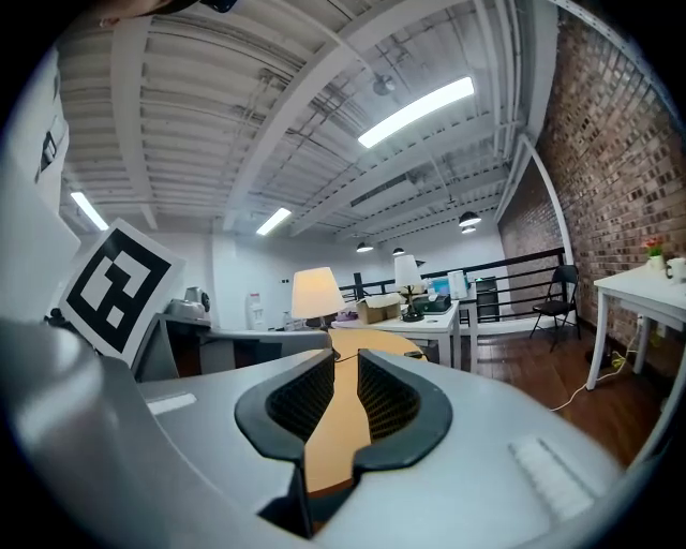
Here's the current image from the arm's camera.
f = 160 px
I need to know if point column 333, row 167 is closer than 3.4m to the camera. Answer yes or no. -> Yes.
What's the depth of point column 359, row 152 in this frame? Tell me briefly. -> 2.19m.
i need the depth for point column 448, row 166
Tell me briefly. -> Close to 2.37m.
